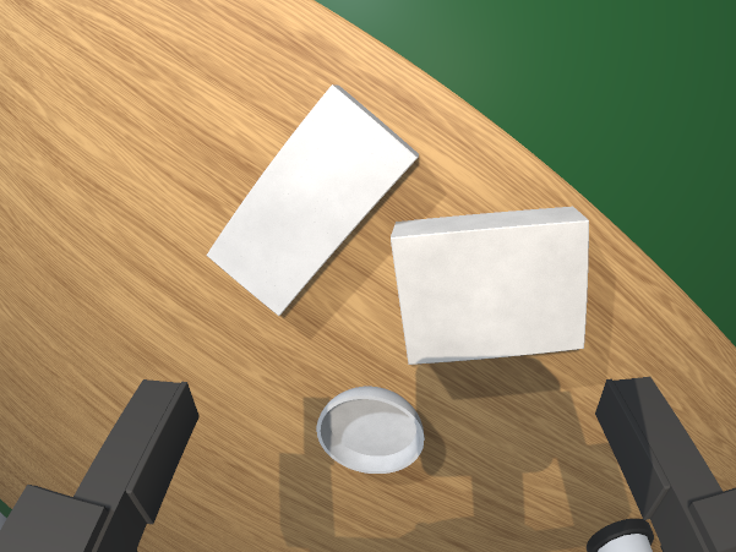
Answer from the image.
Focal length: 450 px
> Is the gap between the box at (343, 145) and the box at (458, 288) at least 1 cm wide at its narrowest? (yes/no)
Yes.
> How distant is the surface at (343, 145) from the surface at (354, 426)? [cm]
About 26 cm.
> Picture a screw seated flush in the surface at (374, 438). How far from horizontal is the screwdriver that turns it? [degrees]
About 90 degrees.
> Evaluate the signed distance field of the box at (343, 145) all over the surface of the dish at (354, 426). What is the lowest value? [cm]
About 9 cm.
